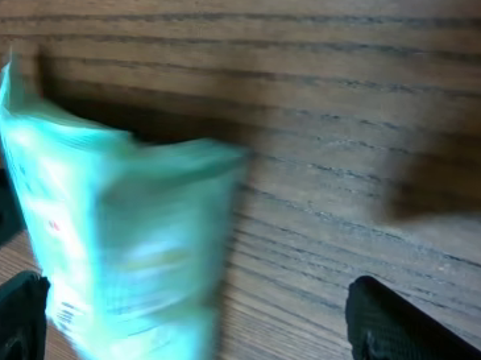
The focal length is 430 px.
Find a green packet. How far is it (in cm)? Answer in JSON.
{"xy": [125, 201], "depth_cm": 11.4}
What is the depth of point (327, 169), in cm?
10.7
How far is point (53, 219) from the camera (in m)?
0.120
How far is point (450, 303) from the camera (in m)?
0.107
